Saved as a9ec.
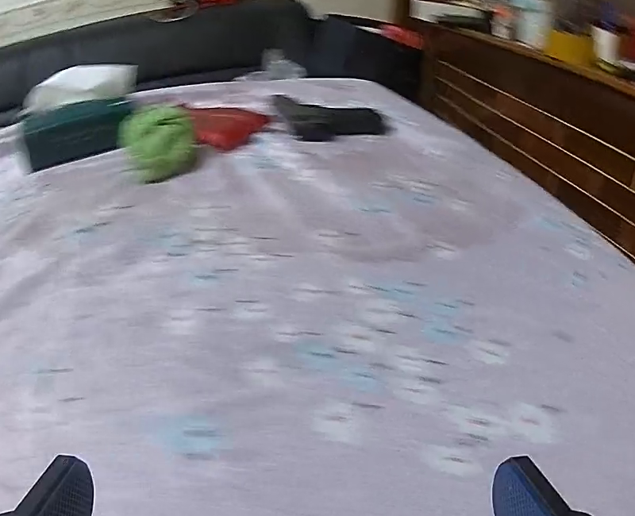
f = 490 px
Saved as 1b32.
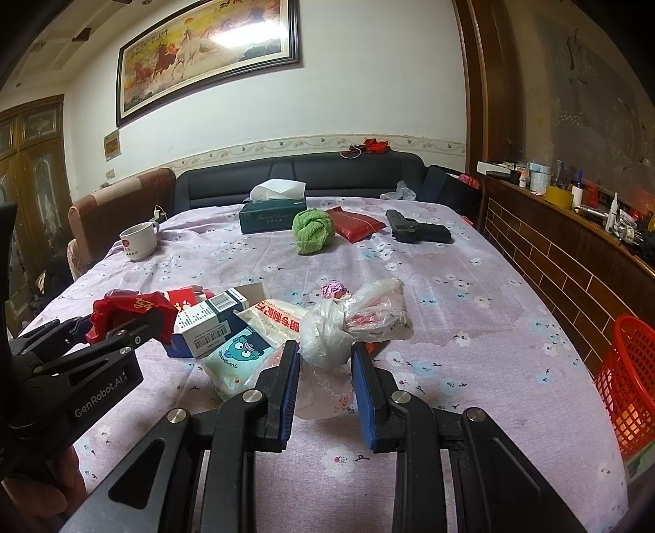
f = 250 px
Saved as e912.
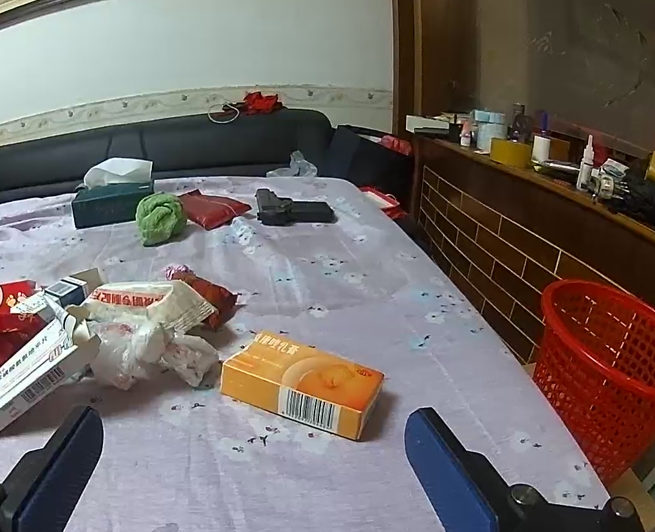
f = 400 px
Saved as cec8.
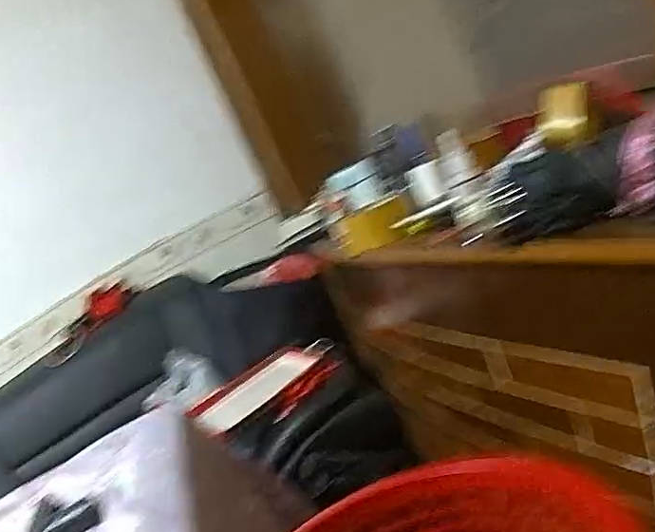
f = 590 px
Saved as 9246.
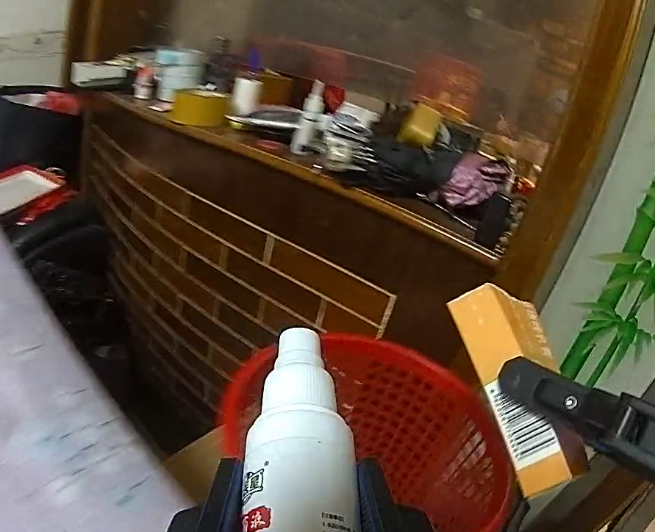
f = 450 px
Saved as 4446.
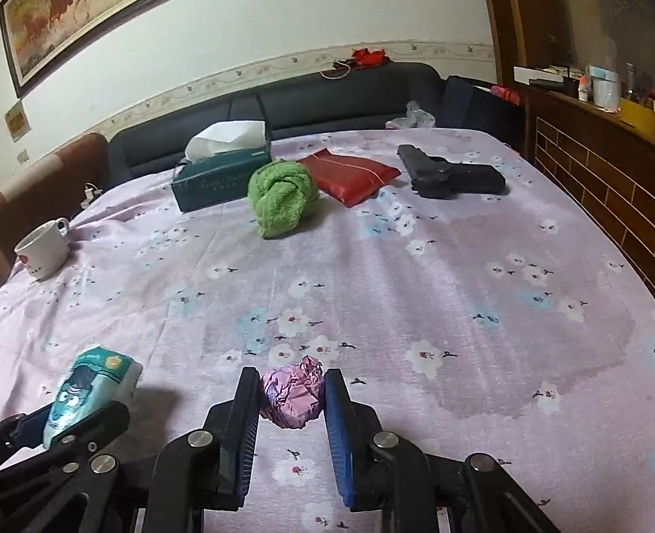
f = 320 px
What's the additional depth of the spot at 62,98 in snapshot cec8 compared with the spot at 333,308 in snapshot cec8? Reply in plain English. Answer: About 30.3 cm.
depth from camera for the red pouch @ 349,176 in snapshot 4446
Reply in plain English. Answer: Estimated at 37.0 cm.
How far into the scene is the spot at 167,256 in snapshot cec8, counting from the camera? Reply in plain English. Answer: I'd estimate 184.6 cm.
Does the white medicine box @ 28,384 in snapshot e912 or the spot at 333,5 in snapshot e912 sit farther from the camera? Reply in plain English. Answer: The spot at 333,5 in snapshot e912 is deeper.
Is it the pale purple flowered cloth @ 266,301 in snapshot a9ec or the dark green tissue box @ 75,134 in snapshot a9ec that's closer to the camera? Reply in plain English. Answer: the pale purple flowered cloth
